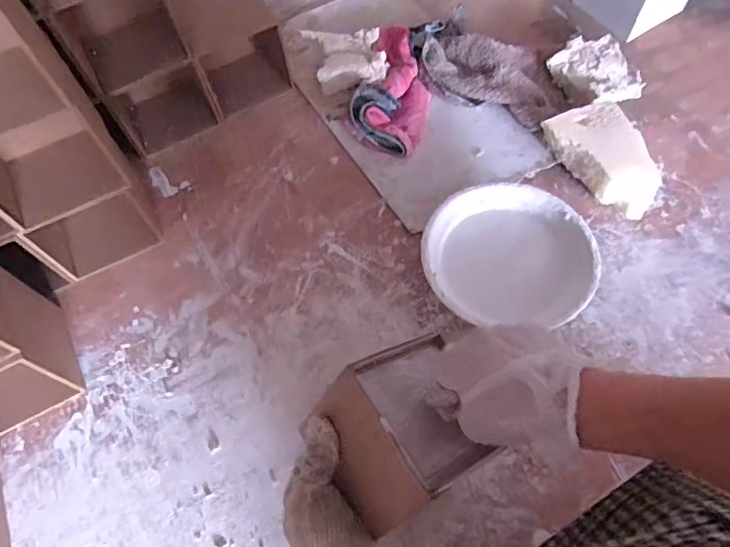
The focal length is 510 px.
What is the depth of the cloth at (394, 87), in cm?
66.7
